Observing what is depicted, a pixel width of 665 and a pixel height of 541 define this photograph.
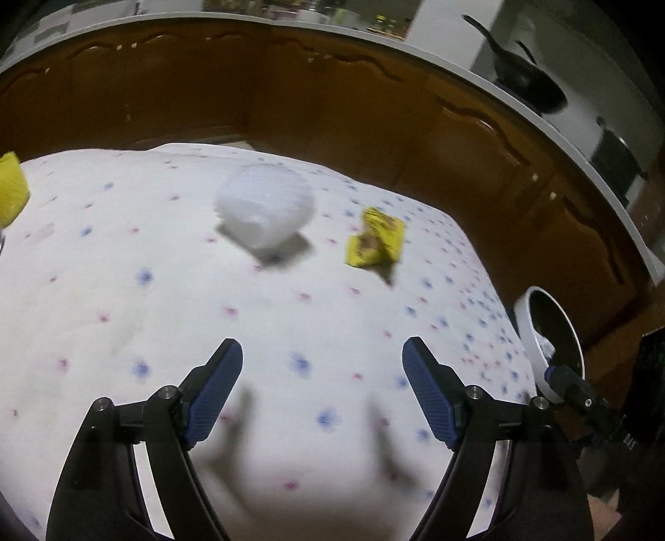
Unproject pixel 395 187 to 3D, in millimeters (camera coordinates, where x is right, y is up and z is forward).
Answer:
(246, 294, 803)

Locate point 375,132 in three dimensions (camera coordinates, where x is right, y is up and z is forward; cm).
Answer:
(18.3, 47.8, 75.9)

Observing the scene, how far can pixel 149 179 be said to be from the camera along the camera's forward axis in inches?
9.06

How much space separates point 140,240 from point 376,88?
83.8cm

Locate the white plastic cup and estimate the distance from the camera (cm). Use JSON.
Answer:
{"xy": [264, 206], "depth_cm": 18.5}

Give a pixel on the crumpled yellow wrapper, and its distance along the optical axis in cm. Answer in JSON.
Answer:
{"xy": [374, 244], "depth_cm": 23.4}

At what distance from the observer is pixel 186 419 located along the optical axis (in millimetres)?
62

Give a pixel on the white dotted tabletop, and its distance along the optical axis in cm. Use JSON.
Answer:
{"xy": [291, 316], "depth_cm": 19.0}

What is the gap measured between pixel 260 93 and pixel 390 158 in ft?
2.68

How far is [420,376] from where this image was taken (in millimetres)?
93

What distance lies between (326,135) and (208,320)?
94.6cm

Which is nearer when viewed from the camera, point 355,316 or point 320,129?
point 355,316

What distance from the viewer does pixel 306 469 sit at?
0.12 m

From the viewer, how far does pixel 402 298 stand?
24.0cm

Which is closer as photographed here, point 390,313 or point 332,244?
point 390,313

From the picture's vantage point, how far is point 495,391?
0.20m

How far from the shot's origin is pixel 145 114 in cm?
79.0

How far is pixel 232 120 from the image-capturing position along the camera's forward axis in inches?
45.51

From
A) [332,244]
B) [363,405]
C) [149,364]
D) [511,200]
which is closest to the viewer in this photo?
[149,364]

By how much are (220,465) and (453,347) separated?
0.717ft
